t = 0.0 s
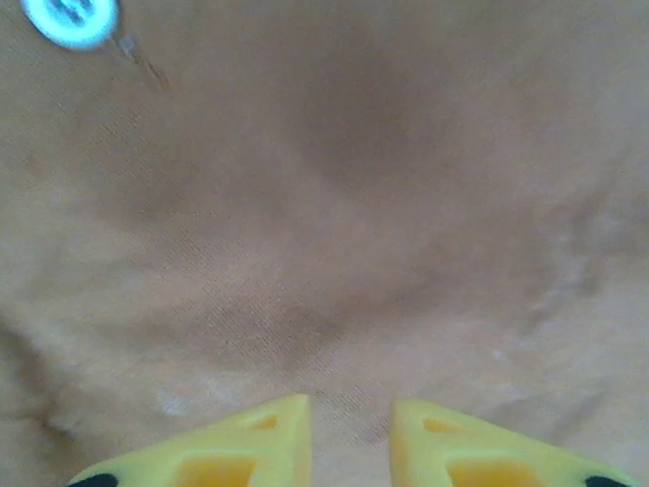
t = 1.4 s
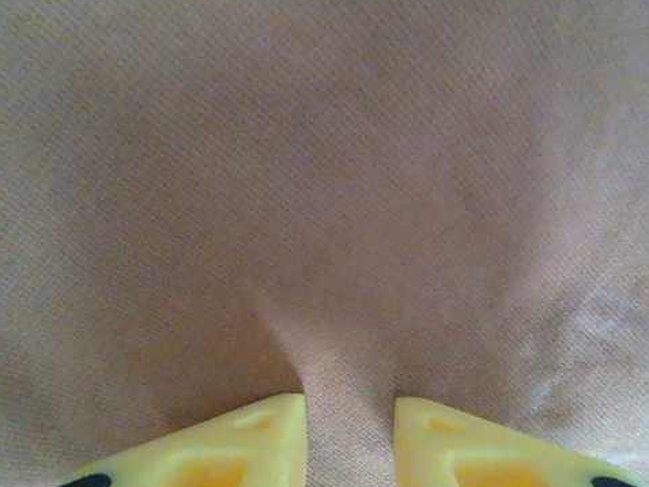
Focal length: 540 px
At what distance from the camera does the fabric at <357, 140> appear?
86 mm.
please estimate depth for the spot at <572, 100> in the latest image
Looks like 91 mm.
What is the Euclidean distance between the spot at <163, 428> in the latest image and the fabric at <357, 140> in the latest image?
61 mm or so.
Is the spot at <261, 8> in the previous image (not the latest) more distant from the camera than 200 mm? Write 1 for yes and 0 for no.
0
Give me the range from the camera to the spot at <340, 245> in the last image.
Estimated at 92 mm.
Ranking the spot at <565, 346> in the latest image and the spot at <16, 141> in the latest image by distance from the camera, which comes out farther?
The spot at <565, 346> in the latest image is the more distant one.
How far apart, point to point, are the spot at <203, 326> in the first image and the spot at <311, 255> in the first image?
About 30 mm apart.
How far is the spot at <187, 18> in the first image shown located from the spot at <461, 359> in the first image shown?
Roughly 103 mm in a straight line.
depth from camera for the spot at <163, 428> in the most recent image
It's roughly 98 mm from the lens.
